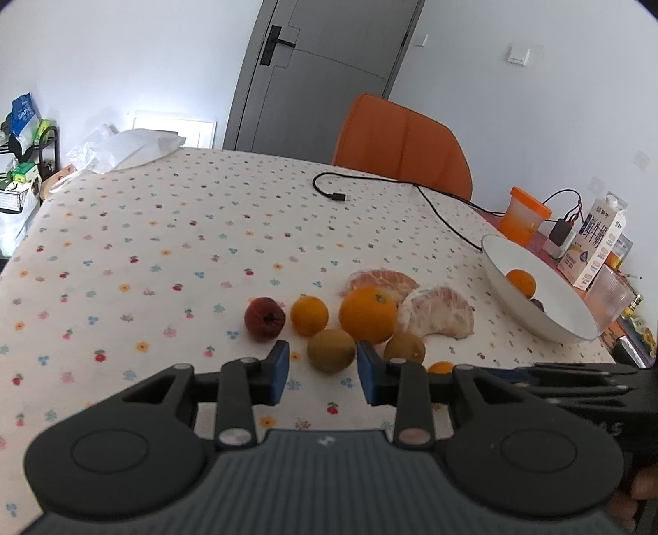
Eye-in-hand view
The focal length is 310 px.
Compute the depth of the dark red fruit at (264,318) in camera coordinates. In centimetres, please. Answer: Approx. 17.2 centimetres
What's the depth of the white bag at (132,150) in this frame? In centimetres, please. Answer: Approx. 29.2 centimetres
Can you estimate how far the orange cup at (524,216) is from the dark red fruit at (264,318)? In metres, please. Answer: Approx. 0.574 metres
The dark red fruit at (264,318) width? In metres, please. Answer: Approx. 0.024 metres
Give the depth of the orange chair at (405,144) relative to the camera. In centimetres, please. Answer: Approx. 81.4 centimetres
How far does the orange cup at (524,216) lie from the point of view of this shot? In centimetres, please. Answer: Approx. 51.6 centimetres
